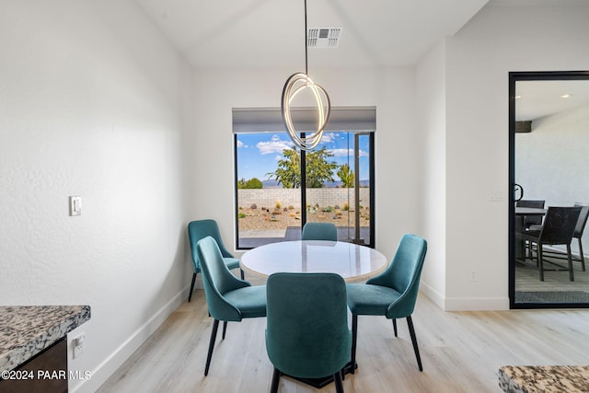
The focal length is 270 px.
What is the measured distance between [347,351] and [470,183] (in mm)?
2283

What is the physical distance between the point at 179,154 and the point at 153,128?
0.57 metres

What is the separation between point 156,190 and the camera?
2.56 metres

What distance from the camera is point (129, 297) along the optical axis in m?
2.09

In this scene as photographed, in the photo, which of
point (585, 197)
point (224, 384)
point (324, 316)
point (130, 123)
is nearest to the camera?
point (324, 316)

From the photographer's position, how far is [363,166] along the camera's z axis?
3.73 m

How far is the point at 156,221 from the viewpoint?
2.54 m

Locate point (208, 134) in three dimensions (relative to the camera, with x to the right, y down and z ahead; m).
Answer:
(-1.11, -0.79, 3.48)

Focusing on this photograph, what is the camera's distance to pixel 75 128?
1607 millimetres

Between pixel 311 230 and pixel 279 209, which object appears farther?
pixel 279 209

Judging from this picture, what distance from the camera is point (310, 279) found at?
4.08 ft

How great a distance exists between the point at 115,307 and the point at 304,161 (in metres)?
2.62

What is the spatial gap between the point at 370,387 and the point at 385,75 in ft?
11.0

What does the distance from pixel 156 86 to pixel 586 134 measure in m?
4.29

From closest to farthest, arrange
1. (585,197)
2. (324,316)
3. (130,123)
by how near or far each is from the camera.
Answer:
1. (324,316)
2. (130,123)
3. (585,197)

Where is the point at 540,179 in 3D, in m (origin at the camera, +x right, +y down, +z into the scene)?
(2.50, -0.17, 2.74)

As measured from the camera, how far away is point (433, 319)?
2602 mm

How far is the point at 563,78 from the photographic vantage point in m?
2.76

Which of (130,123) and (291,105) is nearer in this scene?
(130,123)

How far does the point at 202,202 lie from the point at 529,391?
11.2 ft

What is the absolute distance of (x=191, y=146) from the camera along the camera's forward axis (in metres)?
3.41

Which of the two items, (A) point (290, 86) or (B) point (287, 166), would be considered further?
(B) point (287, 166)

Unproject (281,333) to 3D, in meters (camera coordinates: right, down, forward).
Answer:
(-0.07, 0.67, 1.32)
